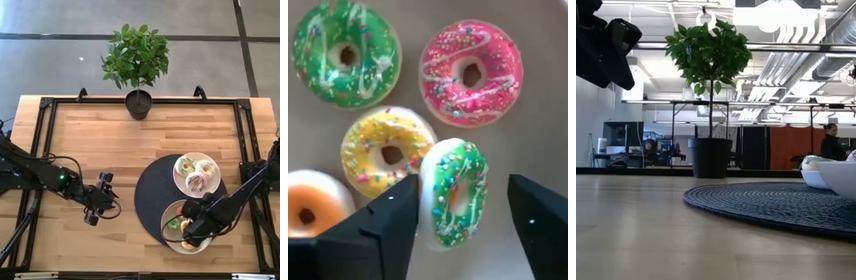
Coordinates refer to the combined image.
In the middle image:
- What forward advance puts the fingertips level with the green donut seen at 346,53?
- 2.7 cm along the approach axis.
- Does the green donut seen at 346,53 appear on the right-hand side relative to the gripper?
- no
